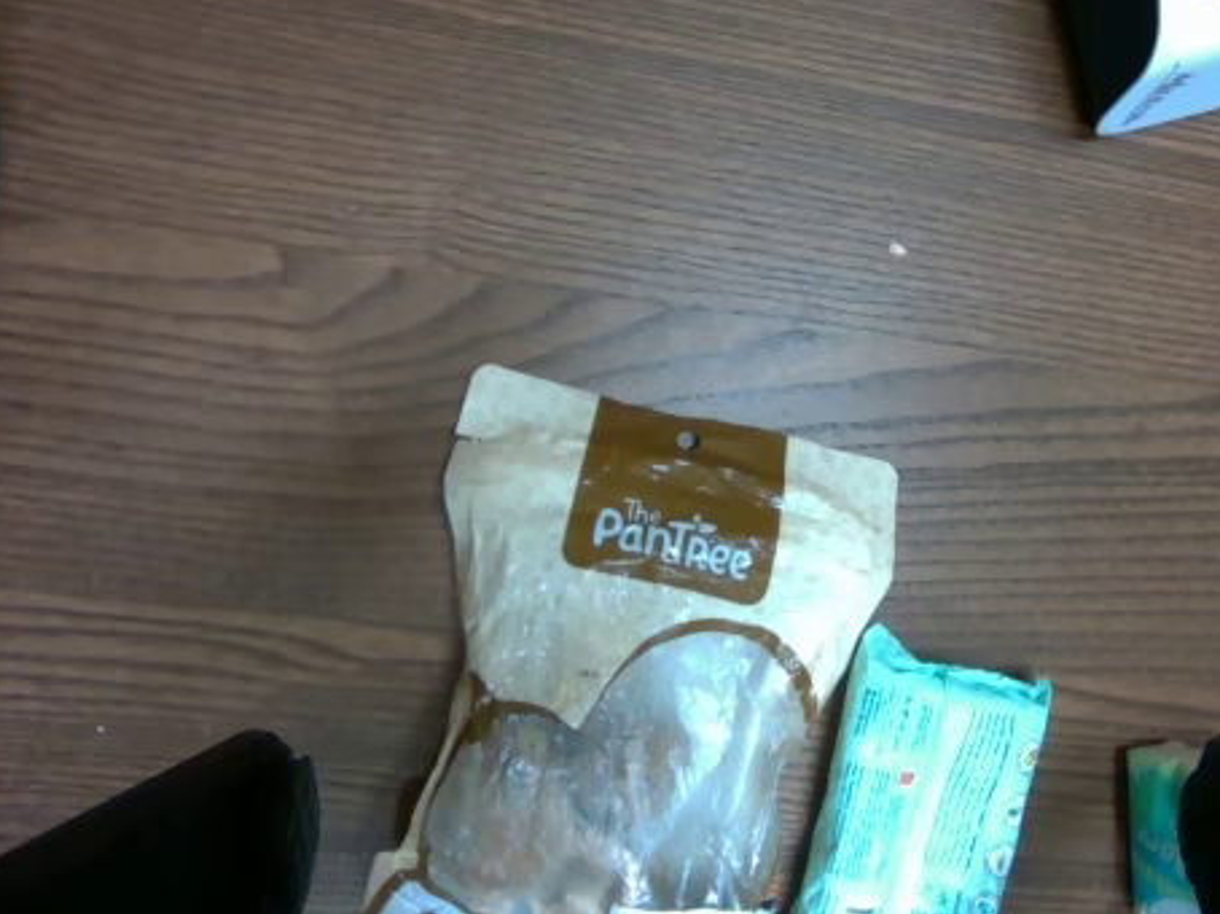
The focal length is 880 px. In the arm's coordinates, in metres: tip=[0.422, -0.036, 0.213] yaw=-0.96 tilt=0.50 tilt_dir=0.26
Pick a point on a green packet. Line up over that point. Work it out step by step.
Green packet: at (941, 735)
Spot straight below the gripper: (609, 588)
Offset right in the image ≈ 0.116 m
Offset up in the image ≈ -0.053 m
Image right, in the arm's axes = (cos(yaw), sin(yaw)) = (cos(-0.96), sin(-0.96)) = (0.574, -0.819)
Image up, in the arm's axes = (-sin(yaw), cos(yaw)) = (0.819, 0.574)
Move = offset right × image right + offset up × image up = 0.116 × (0.574, -0.819) + (-0.053) × (0.819, 0.574) = (0.023, -0.125) m
Goal = tip + move = (0.422, -0.036) + (0.023, -0.125) = (0.445, -0.161) m
Length of the move = √(0.023² + (-0.125)²) = 0.127 m
Lined up before moving (within 0.02 m)? 0.127 ≥ 0.02, so no
